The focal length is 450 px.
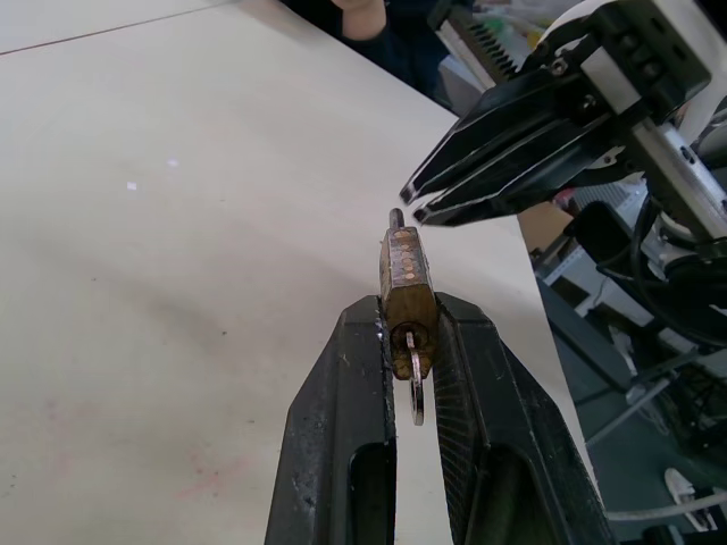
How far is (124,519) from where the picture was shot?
12.2cm

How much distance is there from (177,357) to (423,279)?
0.372 ft

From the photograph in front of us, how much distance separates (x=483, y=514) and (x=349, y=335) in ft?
0.110

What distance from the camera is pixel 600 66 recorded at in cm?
13.1

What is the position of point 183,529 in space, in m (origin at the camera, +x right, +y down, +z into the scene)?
(-0.052, 0.074, 0.127)

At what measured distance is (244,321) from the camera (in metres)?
0.193

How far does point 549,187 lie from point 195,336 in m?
0.136

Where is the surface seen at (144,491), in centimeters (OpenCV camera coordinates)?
(-6.4, 6.3, 13.0)

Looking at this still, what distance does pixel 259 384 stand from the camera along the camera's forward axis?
6.91 inches

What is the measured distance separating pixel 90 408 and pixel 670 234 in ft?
1.085

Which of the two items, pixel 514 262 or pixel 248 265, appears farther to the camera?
pixel 514 262

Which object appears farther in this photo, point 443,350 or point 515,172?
point 515,172

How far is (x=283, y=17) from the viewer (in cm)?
53.6

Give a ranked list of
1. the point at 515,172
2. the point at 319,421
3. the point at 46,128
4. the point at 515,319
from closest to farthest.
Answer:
the point at 319,421, the point at 515,172, the point at 46,128, the point at 515,319

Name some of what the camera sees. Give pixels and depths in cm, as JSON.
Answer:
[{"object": "silvery key", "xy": [416, 392], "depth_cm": 8.3}]

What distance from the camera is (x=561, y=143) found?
126 millimetres

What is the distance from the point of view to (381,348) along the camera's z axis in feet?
0.245

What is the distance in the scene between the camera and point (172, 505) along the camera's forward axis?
13.1cm
